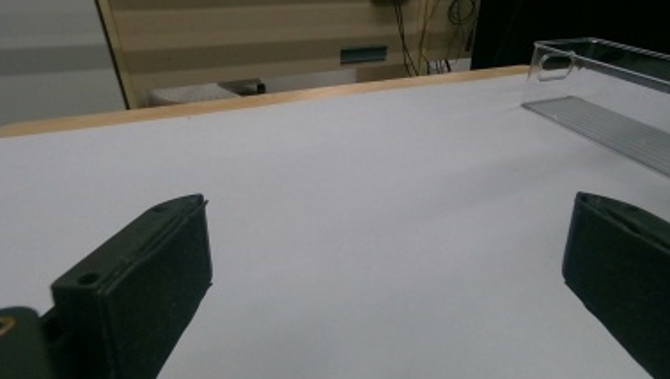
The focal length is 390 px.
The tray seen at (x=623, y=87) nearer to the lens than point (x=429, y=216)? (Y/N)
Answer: N
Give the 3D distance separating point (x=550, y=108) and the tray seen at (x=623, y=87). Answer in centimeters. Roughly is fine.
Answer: 8 cm
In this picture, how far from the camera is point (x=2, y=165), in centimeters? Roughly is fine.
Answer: 32 cm
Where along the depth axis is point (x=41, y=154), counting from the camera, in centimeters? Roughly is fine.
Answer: 34 cm
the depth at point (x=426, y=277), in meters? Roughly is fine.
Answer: 0.22 m
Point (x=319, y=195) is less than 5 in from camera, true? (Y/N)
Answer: N
